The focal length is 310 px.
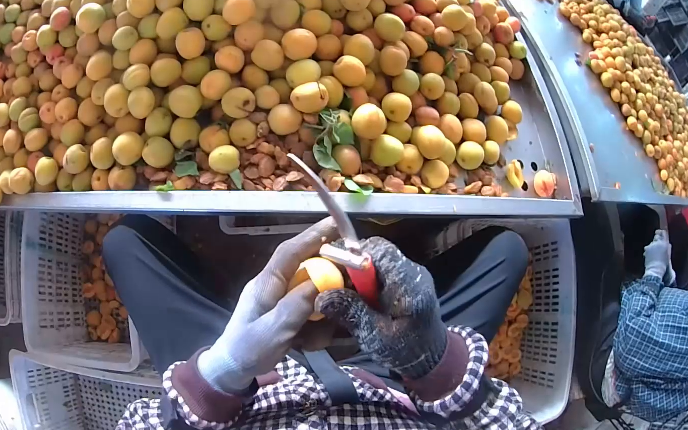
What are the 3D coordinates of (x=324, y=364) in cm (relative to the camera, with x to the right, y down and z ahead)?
(-1.9, 19.0, 36.2)

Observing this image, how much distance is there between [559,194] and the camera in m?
0.485

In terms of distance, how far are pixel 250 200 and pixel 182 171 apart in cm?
10.6

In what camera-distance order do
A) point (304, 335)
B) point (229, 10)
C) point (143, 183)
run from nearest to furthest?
1. point (304, 335)
2. point (229, 10)
3. point (143, 183)

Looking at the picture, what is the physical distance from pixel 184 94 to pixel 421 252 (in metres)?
0.699

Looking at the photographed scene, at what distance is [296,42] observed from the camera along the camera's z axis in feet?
1.187

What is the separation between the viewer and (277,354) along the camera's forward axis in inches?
8.11

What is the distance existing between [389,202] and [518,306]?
591 mm

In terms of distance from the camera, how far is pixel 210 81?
346mm

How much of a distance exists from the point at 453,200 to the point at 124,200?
0.439 m

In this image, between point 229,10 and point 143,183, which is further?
point 143,183

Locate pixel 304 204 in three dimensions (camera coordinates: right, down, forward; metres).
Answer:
(-0.047, -0.012, 0.364)

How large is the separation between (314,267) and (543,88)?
1.990 ft

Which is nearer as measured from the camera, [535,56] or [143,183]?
[143,183]

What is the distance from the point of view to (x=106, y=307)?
0.656 m

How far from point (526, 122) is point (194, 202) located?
0.612 m

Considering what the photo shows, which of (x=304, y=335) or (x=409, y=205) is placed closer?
(x=304, y=335)

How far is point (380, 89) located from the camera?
44.5 centimetres

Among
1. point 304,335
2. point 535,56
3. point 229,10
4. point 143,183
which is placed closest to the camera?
point 304,335

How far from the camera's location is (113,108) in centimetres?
32.6

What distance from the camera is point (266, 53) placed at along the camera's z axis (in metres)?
0.369

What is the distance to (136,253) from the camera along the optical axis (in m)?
0.319

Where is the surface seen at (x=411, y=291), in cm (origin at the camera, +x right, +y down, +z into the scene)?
(4.7, 5.1, 20.2)
